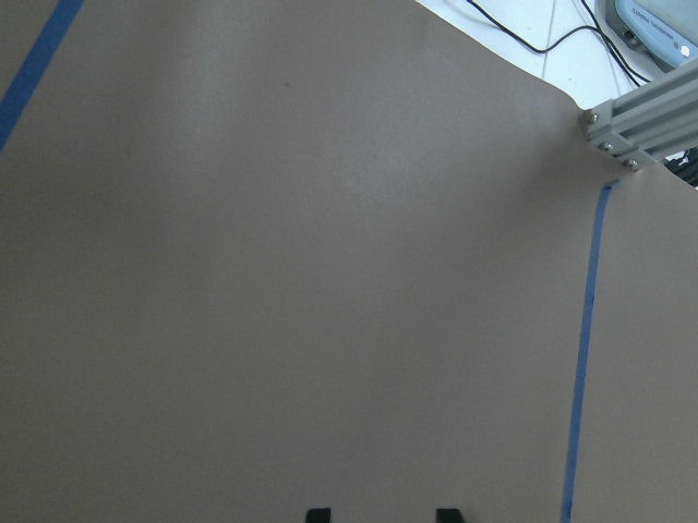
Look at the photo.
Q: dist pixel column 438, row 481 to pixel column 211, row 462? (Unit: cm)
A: The distance is about 14.0 cm.
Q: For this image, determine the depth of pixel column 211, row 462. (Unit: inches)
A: Somewhere near 10.0 in.
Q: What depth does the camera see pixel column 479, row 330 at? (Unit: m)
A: The depth is 0.346 m.
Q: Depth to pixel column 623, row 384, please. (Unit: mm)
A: The camera is 402 mm from pixel column 623, row 384.
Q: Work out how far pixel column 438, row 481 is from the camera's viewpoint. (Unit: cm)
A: About 31.1 cm from the camera.
